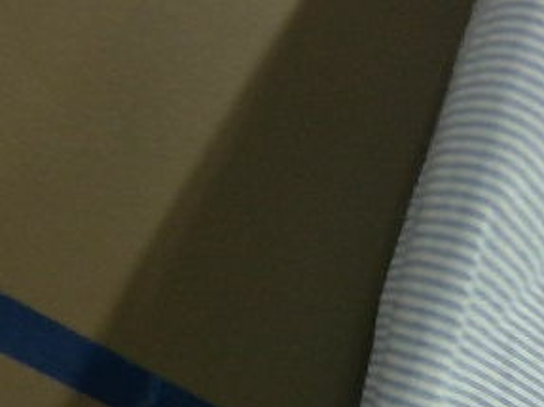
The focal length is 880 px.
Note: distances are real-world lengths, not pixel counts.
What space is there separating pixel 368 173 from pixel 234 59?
1.63 inches

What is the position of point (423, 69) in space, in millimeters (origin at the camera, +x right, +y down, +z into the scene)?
(33, -29, 195)

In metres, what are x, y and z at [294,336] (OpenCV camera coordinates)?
(0.005, 0.029, 0.189)

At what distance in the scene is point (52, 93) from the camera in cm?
15.4

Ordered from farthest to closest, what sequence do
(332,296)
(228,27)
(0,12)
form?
(332,296) → (228,27) → (0,12)

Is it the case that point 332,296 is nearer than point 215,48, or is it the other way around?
point 215,48

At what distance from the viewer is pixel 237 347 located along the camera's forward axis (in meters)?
0.18

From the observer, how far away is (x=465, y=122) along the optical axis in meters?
0.18

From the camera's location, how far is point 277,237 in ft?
0.60

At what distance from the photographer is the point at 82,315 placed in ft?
0.54

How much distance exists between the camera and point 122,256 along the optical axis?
0.542 ft

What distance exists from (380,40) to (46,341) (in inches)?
3.61

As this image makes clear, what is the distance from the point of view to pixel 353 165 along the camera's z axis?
0.19m

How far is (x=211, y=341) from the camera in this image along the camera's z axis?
0.18m

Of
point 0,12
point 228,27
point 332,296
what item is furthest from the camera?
point 332,296

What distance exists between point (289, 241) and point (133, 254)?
0.113 feet

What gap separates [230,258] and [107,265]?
0.084 ft

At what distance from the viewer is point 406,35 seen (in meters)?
0.19

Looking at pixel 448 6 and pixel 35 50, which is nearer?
pixel 35 50

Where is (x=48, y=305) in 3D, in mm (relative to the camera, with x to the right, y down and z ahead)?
(-41, 19, 160)

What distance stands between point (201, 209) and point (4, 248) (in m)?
0.04

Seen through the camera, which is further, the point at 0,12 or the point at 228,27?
the point at 228,27

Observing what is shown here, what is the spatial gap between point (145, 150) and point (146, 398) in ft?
0.16
